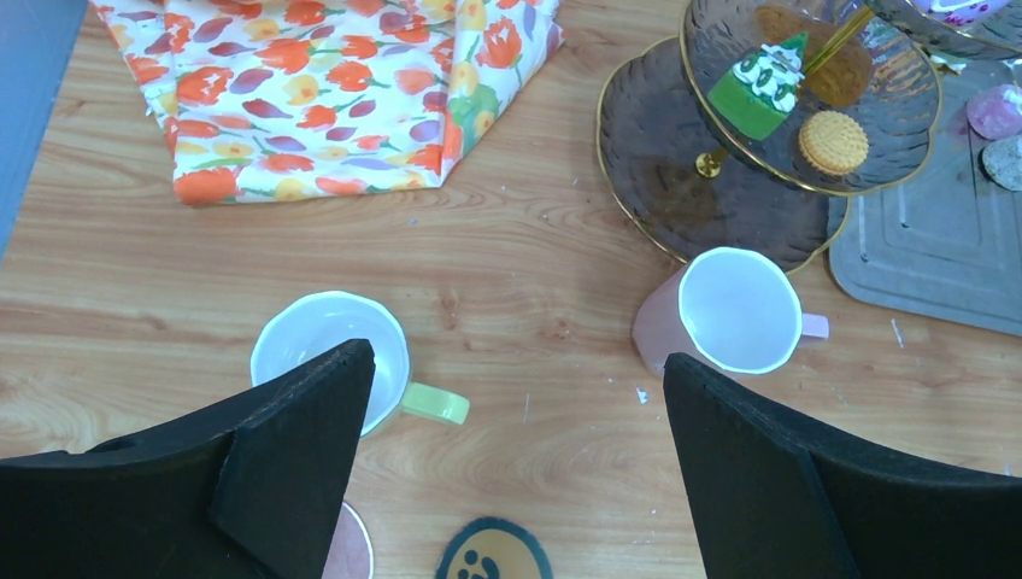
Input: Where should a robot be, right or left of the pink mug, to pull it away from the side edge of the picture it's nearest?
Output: Left
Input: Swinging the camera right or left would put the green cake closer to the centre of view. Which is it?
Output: Right
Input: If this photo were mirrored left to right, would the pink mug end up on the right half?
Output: No
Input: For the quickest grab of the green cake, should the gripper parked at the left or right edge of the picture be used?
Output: Right
